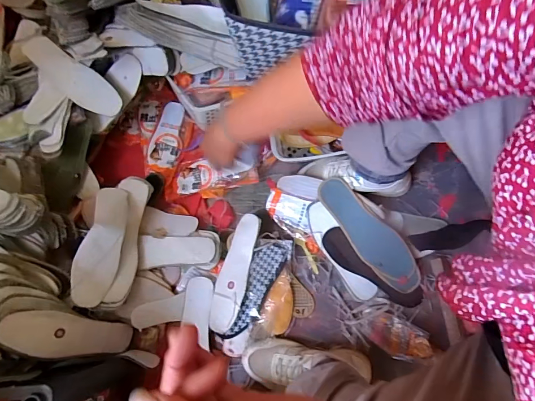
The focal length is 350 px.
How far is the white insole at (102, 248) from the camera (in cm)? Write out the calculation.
Edge pixels: (121, 189), (81, 308)
Physical size ≈ 22.4 cm
Apparent size = √((121 − 81)² + (308 − 189)²) = 126 px
Depth = focal length × physical size ÷ apparent size = 350 × 22.4 ÷ 126 = 62.2 cm
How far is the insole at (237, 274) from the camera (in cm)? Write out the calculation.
Edge pixels: (247, 214), (219, 335)
Physical size ≈ 24.9 cm
Apparent size = √((247 − 219)² + (335 − 214)²) = 124 px
Depth = focal length × physical size ÷ apparent size = 350 × 24.9 ÷ 124 = 70.3 cm
